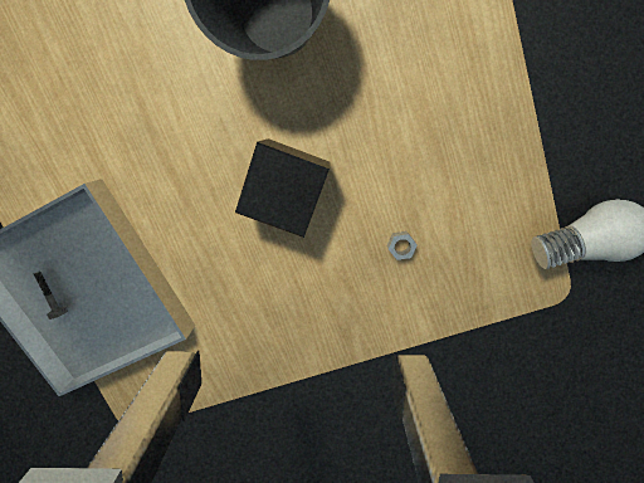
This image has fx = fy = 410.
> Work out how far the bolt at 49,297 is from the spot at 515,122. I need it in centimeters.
38.6 cm
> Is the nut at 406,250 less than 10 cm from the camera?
No
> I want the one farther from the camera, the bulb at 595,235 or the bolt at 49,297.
The bolt
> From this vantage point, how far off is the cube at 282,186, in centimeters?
26.4 cm
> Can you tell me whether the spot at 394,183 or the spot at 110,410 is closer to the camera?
The spot at 394,183
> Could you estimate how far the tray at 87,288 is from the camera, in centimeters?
34.0 cm
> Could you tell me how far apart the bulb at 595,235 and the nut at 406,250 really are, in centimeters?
12.8 cm
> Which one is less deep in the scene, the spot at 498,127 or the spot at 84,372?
The spot at 498,127
